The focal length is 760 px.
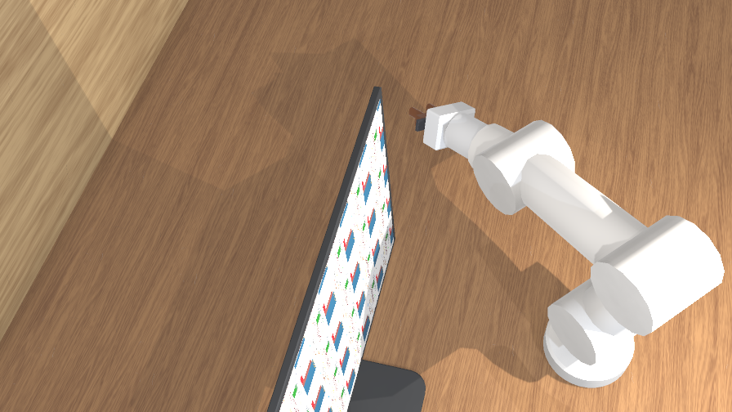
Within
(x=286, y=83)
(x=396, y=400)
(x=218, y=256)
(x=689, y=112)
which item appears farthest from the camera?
(x=286, y=83)

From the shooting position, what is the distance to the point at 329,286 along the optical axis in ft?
2.388

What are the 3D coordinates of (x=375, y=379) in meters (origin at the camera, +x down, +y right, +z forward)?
(0.242, 0.013, 1.057)

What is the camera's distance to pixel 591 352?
934 millimetres

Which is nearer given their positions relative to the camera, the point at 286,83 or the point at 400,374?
the point at 400,374

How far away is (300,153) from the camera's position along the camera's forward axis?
128.9cm

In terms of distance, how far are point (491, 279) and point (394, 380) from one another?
0.216 meters

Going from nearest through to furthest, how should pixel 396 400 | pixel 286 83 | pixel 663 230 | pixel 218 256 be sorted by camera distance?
pixel 663 230 → pixel 396 400 → pixel 218 256 → pixel 286 83

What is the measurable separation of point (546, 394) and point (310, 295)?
50.0cm

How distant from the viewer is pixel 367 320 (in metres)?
0.965

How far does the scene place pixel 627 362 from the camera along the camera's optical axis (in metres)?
1.018

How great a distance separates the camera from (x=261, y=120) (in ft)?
4.376

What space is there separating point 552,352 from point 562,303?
0.380 feet

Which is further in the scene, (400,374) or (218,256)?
(218,256)

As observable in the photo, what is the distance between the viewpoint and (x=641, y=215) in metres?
1.173

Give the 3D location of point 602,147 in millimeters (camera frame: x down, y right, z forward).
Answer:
(-96, 389, 1246)

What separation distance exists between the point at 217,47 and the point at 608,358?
895 mm

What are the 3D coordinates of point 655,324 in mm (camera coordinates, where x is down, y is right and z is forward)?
(119, 293, 766)

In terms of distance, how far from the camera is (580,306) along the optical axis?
0.932 metres

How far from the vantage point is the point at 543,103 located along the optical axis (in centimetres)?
130.5

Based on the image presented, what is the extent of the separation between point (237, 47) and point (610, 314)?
0.893 m

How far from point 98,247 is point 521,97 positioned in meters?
0.752
